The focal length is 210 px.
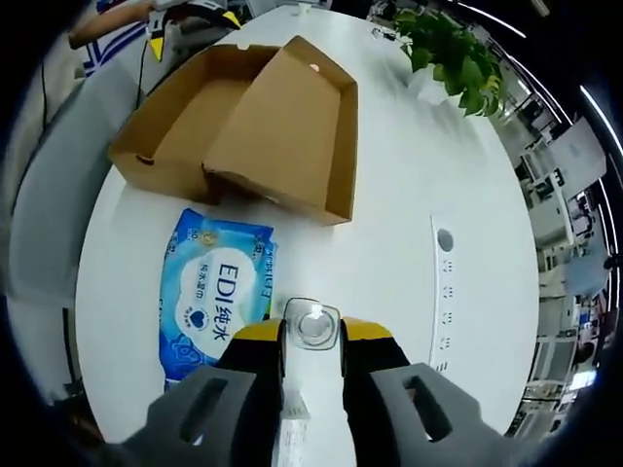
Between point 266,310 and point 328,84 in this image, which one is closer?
point 266,310

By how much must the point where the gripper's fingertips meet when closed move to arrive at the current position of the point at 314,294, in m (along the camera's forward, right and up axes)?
(0.102, -0.009, -0.019)

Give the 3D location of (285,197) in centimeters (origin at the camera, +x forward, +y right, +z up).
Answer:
(18.7, -2.5, 3.0)

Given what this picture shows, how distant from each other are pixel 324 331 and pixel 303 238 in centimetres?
14.9

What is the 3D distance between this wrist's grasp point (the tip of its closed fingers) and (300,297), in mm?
103

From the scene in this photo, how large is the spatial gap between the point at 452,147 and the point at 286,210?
0.443 metres

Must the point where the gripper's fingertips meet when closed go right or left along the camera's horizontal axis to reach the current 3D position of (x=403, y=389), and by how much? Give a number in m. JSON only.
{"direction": "right", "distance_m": 0.017}

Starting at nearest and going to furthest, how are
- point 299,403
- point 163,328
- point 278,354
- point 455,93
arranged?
point 278,354 < point 163,328 < point 299,403 < point 455,93

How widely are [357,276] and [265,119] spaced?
0.727ft

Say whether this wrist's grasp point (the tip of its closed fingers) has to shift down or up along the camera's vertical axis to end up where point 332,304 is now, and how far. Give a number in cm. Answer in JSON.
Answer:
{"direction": "down", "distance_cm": 3.2}

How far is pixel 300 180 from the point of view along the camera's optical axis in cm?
23.7

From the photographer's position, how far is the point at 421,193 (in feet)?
1.029

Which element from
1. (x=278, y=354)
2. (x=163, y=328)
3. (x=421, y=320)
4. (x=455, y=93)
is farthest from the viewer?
(x=455, y=93)

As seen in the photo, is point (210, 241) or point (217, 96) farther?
point (217, 96)

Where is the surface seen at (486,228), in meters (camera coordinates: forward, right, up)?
(0.333, 0.383, 0.004)

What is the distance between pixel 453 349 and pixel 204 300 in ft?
1.187

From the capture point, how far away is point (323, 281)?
236 millimetres

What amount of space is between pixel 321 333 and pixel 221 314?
10.9 centimetres

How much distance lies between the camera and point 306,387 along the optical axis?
0.190 meters

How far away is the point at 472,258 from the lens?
29.7 centimetres

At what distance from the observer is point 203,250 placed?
0.596 ft

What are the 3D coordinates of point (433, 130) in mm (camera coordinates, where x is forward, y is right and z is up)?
(397, 296, 243)

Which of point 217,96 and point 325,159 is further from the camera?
point 217,96

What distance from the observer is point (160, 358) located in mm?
130

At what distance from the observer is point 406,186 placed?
1.018 ft

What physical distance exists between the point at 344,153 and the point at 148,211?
28.7 centimetres

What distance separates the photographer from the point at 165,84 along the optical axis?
0.192m
